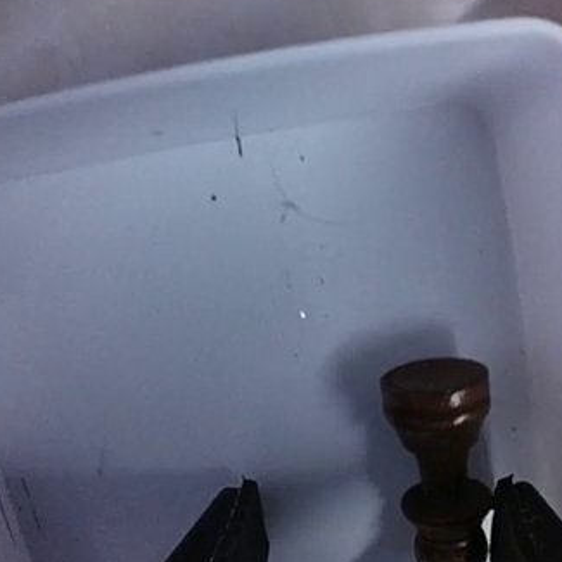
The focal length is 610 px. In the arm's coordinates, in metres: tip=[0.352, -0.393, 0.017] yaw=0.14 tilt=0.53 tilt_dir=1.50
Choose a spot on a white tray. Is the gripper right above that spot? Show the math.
White tray: at (111, 300)
Spot straight below the gripper: (372, 501)
Offset right in the image ≈ -0.043 m
Offset up in the image ≈ 0.036 m
Image right, in the arm's axes = (cos(yaw), sin(yaw)) = (cos(0.14), sin(0.14)) = (0.990, 0.140)
Image up, in the arm's axes = (-sin(yaw), cos(yaw)) = (-0.140, 0.990)
Move = offset right · image right + offset up · image up = -0.043 · (0.990, 0.140) + 0.036 · (-0.140, 0.990) = (-0.048, 0.030) m
Goal = tip + move = (0.352, -0.393) + (-0.048, 0.030) = (0.304, -0.363) m
Length of the move = √((-0.048)² + 0.030²) = 0.057 m
Lined up (within 0.02 m)? 0.057 ≥ 0.02, so no
